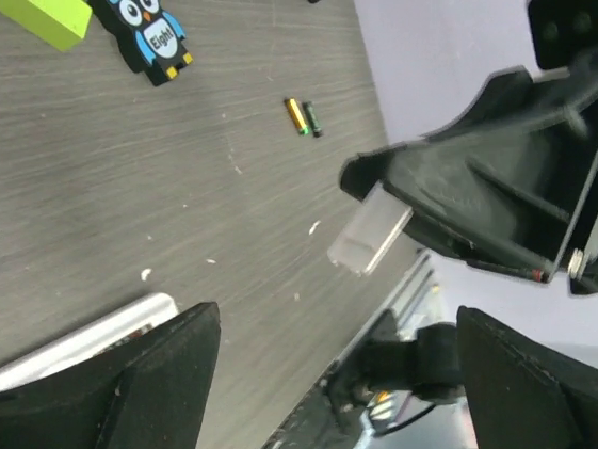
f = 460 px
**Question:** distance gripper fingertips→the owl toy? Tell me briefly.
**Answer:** Approximately 30.0 centimeters.

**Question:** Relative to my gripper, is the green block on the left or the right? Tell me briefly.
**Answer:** Left, I think.

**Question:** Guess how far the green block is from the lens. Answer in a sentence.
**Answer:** It's 28.2 centimeters away.

